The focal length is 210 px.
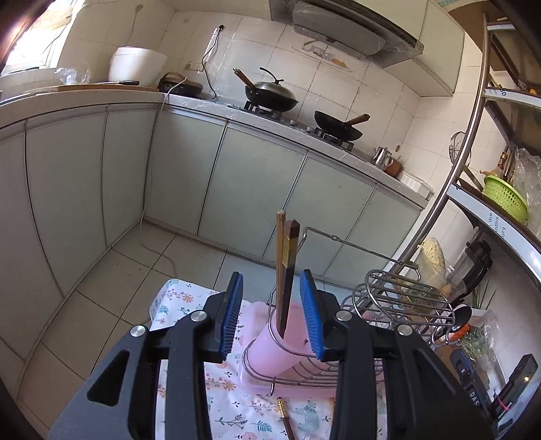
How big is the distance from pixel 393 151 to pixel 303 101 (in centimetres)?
72.9

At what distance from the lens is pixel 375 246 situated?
113.9cm

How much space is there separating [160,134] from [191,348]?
1100 mm

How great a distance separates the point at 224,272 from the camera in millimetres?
1092

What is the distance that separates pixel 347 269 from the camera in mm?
1236

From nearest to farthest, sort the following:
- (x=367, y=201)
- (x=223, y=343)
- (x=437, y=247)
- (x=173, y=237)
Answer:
(x=223, y=343) < (x=437, y=247) < (x=367, y=201) < (x=173, y=237)

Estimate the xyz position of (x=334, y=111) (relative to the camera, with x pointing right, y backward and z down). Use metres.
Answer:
(0.455, -1.300, -0.807)

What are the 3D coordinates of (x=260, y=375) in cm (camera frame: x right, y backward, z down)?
(-1.4, -22.1, 20.0)

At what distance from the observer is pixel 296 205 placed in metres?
1.046

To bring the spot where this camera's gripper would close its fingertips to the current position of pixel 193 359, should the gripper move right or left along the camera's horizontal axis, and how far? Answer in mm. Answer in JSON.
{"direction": "left", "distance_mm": 25}

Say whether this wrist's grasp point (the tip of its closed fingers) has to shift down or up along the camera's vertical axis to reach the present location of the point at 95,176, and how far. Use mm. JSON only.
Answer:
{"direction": "up", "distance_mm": 215}

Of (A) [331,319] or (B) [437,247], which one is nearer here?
(A) [331,319]

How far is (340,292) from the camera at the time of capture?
1.292 meters

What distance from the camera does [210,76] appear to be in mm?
1198

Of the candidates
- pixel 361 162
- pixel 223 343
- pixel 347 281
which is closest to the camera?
pixel 223 343

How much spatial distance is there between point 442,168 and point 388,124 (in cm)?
60.5

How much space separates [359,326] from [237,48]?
167.4 cm

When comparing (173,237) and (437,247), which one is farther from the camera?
(173,237)

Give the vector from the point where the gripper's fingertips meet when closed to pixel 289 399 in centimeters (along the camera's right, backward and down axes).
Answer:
(2.9, -11.0, 24.5)

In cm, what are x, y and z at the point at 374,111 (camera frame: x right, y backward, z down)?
(77.5, -126.4, -84.1)

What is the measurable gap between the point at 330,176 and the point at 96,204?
3.525 ft

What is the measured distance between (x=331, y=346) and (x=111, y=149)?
924 millimetres

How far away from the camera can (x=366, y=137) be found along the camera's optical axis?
1367mm

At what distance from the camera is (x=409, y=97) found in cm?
116.0

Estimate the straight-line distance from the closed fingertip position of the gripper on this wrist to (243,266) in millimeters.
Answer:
1095

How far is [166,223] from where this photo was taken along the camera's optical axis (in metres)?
1.144

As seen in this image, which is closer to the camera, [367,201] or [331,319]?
[331,319]
